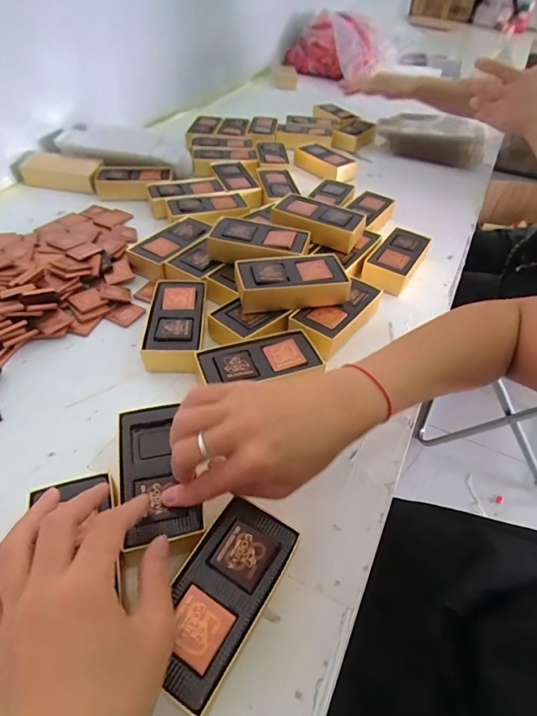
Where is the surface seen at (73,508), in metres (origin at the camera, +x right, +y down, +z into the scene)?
(-0.114, 0.088, 0.246)

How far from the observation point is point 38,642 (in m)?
0.188

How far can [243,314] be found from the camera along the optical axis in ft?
1.439

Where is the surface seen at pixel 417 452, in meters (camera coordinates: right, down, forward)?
(0.452, 0.287, 1.257)

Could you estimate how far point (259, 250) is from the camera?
483 mm

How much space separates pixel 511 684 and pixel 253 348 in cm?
35.3

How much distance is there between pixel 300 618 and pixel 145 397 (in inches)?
8.95

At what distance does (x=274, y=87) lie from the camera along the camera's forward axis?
49.53 inches

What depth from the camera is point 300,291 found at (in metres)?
0.437

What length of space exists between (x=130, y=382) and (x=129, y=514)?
0.183m

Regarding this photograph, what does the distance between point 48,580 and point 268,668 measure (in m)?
0.144

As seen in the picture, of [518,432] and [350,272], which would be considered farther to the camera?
[518,432]

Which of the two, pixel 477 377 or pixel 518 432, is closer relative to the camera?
pixel 477 377

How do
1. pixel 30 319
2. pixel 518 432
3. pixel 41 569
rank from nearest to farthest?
pixel 41 569
pixel 30 319
pixel 518 432

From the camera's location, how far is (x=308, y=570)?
0.295m

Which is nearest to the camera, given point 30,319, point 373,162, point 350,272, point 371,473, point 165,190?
point 371,473

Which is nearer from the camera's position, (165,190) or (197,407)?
(197,407)

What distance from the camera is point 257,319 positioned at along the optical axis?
0.437m

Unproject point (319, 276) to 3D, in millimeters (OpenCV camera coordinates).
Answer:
(54, -85, 438)

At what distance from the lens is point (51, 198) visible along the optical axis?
671mm

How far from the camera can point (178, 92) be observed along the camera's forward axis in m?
1.032

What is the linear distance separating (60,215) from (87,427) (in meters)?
0.414

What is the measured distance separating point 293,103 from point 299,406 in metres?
1.274
